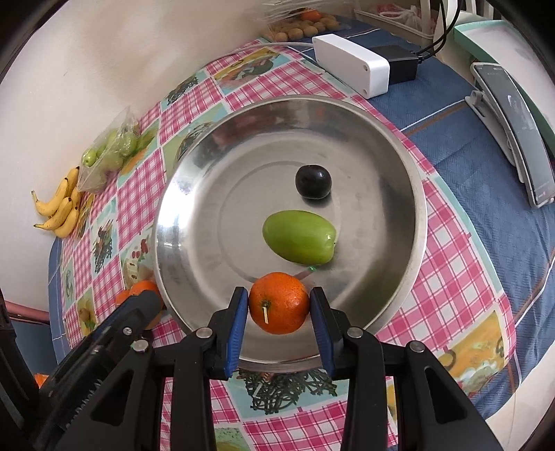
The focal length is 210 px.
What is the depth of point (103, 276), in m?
0.258
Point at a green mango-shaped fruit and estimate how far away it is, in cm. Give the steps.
Pixel: (301, 237)
Opposite edges: (294, 262), (303, 210)
Size in the image = sqrt((303 - 294)^2 + (262 - 210)^2) = 53 px
True size: about 3.5 cm
Depth = focal length * true size / size in the image = 210 * 3.5 / 53 = 13.9 cm
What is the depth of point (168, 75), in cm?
30.6
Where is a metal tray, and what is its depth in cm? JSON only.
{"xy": [234, 177], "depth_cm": 20.3}
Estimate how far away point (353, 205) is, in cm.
15.8
